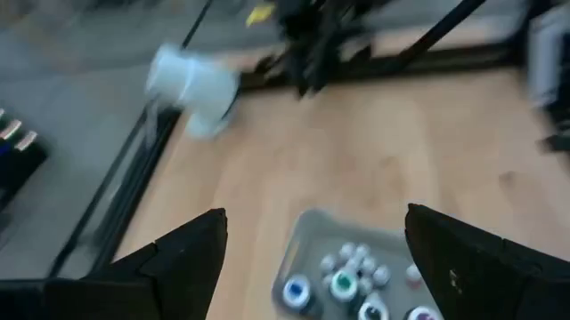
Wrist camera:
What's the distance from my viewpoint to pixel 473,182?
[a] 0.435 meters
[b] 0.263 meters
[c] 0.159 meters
a
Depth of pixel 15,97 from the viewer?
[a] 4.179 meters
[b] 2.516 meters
b
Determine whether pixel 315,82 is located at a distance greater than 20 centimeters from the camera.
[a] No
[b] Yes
b
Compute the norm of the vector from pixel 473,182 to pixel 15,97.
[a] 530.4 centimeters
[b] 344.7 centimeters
b
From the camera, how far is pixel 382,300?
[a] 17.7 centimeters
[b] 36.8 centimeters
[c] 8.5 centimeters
b
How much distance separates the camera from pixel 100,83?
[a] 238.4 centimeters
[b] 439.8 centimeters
a
